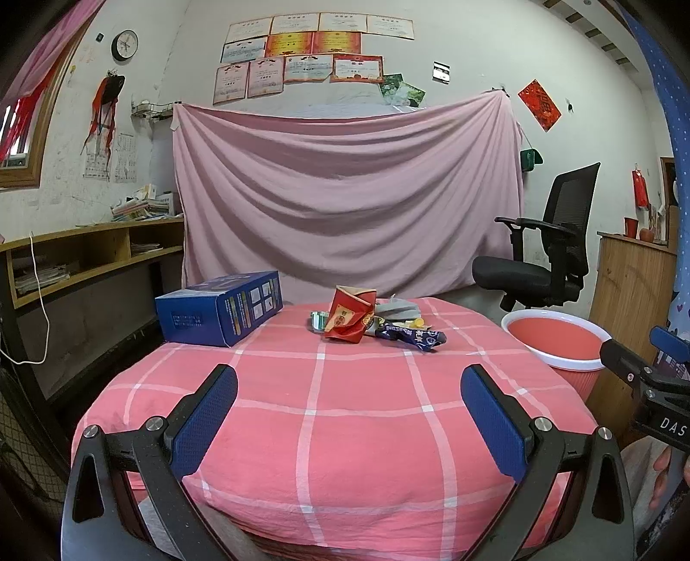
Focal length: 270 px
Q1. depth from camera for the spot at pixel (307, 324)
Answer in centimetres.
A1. It's roughly 41.3cm from the lens.

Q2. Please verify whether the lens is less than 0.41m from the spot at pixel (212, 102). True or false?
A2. False

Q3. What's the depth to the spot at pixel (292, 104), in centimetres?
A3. Roughly 105.3cm from the viewpoint.

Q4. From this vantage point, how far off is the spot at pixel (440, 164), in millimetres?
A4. 1125mm, roughly.

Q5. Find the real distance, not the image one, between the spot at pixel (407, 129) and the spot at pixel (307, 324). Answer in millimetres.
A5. 1119mm or so.

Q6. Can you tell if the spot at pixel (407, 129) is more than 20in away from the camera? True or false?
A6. True

